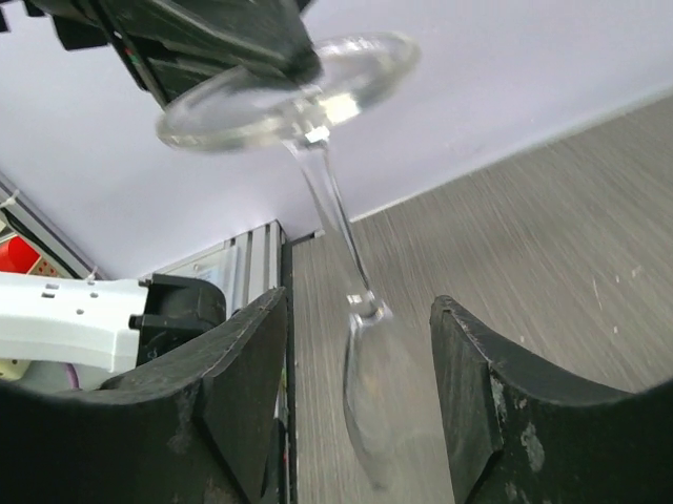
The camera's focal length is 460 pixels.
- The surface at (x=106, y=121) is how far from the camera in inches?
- 23.2 inches
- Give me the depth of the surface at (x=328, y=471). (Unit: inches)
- 14.5 inches
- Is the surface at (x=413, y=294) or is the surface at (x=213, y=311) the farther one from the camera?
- The surface at (x=413, y=294)
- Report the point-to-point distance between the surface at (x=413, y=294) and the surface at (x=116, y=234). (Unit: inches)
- 18.2 inches
